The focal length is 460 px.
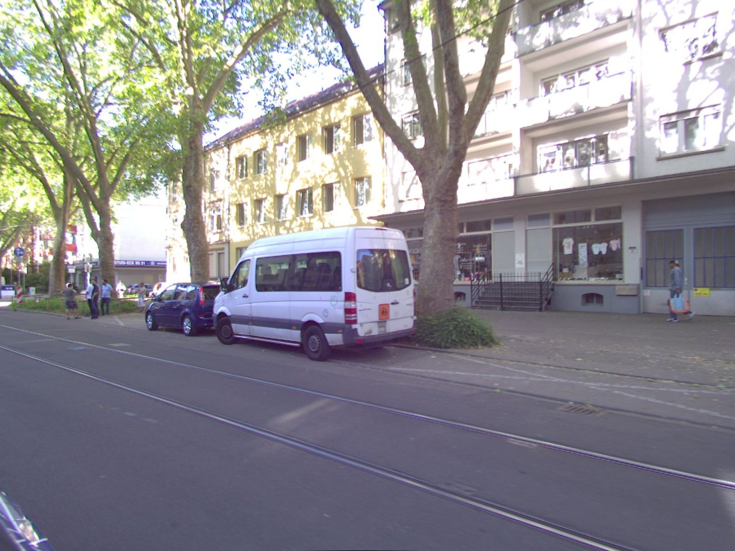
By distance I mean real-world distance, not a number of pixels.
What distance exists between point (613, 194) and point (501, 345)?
1022cm

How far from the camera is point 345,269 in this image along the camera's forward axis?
8.45 meters

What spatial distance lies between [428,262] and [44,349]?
972cm

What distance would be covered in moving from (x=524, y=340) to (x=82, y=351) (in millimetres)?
10645

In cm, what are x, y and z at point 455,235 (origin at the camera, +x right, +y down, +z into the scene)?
(205, -90, 1073)

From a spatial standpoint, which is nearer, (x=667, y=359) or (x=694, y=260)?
(x=667, y=359)

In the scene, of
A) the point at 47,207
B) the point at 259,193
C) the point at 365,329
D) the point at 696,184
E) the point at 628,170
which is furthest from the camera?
the point at 47,207

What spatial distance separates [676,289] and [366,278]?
11000 millimetres

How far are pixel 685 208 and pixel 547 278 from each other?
538cm

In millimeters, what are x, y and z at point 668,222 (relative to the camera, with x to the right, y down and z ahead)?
(10846, -1863, 16584)

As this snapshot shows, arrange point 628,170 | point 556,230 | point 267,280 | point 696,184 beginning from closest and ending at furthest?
1. point 267,280
2. point 696,184
3. point 628,170
4. point 556,230

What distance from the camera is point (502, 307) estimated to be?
19.3 m

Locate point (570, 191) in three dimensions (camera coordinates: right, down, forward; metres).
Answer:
(7.57, -3.06, 17.14)

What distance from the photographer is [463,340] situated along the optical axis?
9939 mm

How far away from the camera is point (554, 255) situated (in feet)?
64.9

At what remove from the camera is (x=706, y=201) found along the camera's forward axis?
1581 centimetres

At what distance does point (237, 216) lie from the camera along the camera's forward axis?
36.7m

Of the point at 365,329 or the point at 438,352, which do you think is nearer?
the point at 365,329

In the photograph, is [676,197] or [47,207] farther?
[47,207]

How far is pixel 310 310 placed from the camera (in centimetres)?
911

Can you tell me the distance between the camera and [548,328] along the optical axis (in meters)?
14.3

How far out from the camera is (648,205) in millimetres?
16994

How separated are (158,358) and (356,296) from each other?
4.80 meters
